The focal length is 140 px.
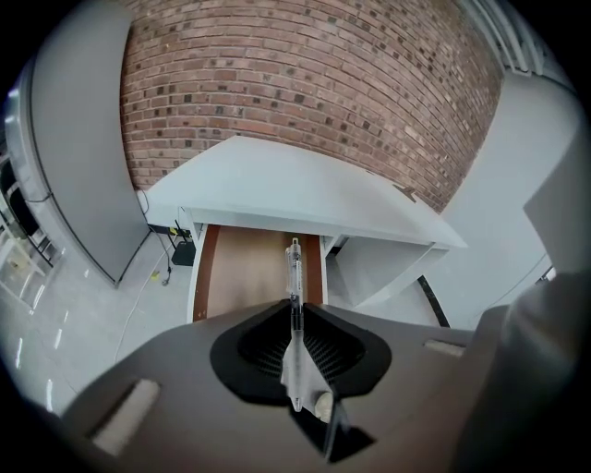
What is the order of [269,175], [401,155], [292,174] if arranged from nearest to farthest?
[269,175]
[292,174]
[401,155]

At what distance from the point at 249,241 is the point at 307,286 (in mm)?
220

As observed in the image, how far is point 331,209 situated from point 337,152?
0.643 metres

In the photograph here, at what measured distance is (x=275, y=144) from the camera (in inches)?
22.54

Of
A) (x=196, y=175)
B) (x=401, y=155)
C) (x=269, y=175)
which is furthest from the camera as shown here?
(x=401, y=155)

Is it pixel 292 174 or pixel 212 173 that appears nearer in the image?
pixel 212 173

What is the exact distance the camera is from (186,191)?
0.566 ft

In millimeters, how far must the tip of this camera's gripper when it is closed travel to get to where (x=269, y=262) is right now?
306

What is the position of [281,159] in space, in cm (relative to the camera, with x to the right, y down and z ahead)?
(-4.3, -23.5, 40.2)

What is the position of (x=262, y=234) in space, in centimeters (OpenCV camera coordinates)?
(-10.1, -0.2, 42.7)

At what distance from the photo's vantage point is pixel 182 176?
0.643 feet

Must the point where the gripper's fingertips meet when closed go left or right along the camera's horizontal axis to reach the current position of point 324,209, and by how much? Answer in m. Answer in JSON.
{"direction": "right", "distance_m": 0.044}

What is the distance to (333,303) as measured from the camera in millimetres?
889

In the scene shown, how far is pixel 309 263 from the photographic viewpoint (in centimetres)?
40.8

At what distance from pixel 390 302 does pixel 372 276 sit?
1.664 feet

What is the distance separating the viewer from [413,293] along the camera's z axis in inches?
44.23

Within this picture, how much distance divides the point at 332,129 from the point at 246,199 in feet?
2.314

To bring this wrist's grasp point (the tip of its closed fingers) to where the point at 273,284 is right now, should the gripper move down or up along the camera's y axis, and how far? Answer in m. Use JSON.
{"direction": "down", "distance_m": 0.087}

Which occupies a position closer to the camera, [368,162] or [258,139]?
[258,139]

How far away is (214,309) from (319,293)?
0.905 feet

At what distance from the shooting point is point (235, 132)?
581 millimetres

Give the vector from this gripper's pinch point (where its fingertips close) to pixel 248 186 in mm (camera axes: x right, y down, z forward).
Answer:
(-89, -139, 120)

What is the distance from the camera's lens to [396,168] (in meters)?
0.778

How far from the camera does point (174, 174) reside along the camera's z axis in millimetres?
195

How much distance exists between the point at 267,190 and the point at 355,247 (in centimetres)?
90.8

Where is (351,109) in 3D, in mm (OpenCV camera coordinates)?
(288, -644, 542)

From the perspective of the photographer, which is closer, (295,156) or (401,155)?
(295,156)
